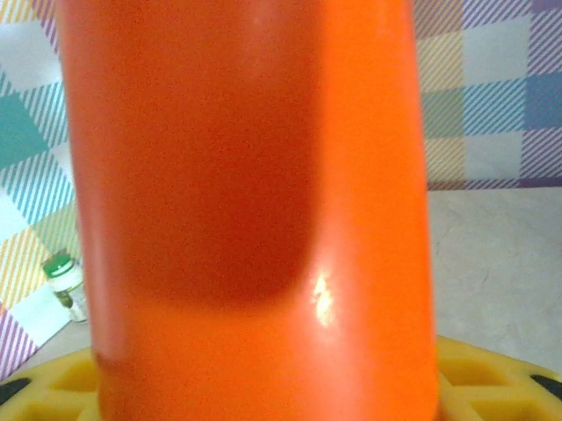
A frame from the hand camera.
In terms of distance to the camera, between the orange vial at pixel column 255, row 210 and the white bottle at pixel column 64, row 282 the larger belongs to the white bottle.
Point column 533, row 115 is at a depth of 55.5 cm.
In the real scene, the orange vial at pixel column 255, row 210 and the white bottle at pixel column 64, row 282 are separated by 56.9 cm, point to point.
